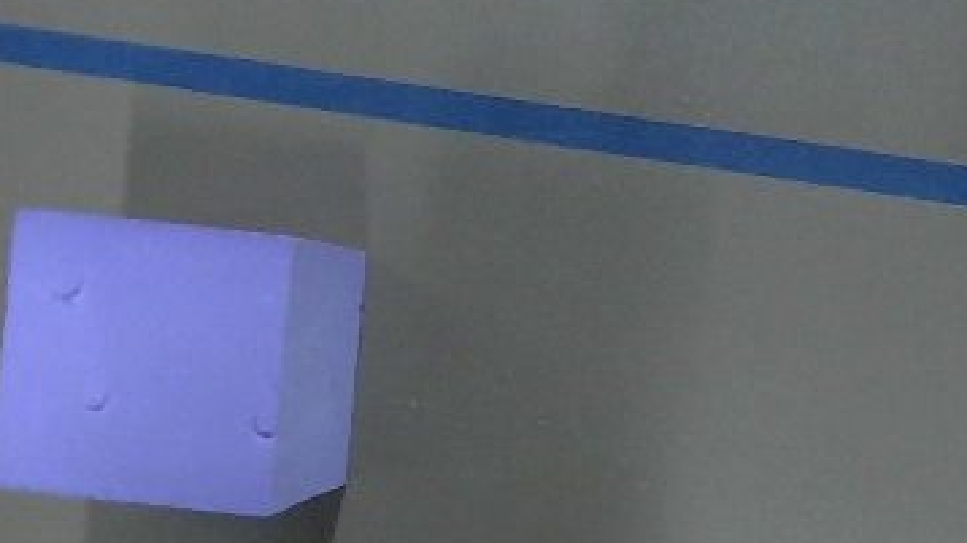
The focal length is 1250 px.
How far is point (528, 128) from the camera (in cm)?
32.5
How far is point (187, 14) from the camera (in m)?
0.33
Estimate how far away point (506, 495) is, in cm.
32.8
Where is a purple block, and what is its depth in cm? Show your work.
Position in the image: (179, 360)
Opposite edges: (3, 348), (353, 383)
Size in the image = √((353 - 3)² + (383 - 348)²) = 352 px
Real size ≈ 8.0 cm
Distance = focal length × real size / size in the image = 1250 × 8.0 / 352 = 28.4 cm
